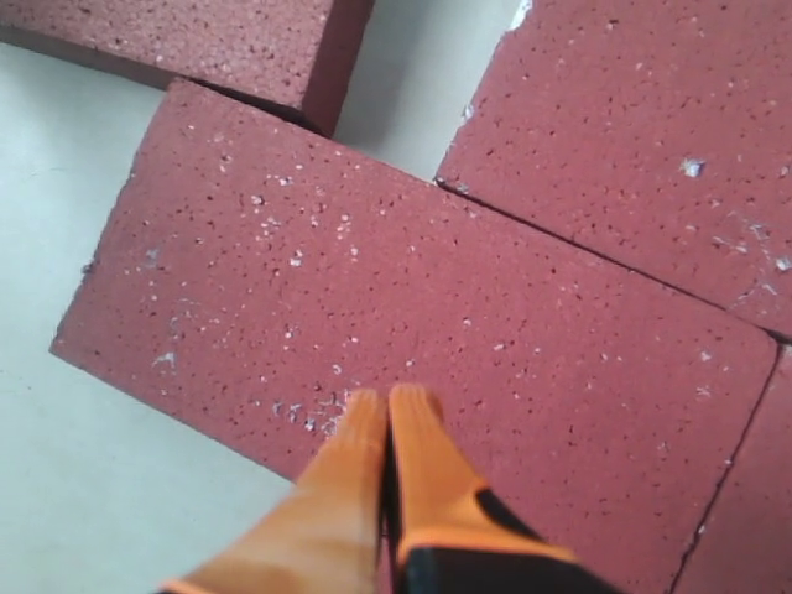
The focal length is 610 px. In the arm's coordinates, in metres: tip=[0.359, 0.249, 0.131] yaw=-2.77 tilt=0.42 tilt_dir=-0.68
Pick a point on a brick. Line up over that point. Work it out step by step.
Brick: pixel (276, 272)
Spot straight below the gripper: (446, 362)
Error right in the picture ≈ -0.064 m
Error up in the picture ≈ 0.030 m
Picture right, in the arm's axes = (cos(yaw), sin(yaw)) = (cos(-2.77), sin(-2.77)) = (-0.932, -0.363)
Picture up, in the arm's axes = (-sin(yaw), cos(yaw)) = (0.363, -0.932)
Move = error right × picture right + error up × picture up = -0.064 × (-0.932, -0.363) + 0.030 × (0.363, -0.932) = (0.071, -0.005) m
Target = tip + move = (0.359, 0.249) + (0.071, -0.005) = (0.430, 0.244) m
Distance to move = √(0.071² + (-0.005)²) = 0.071 m
Already lined up (within 0.02 m)? 0.071 ≥ 0.02, so no
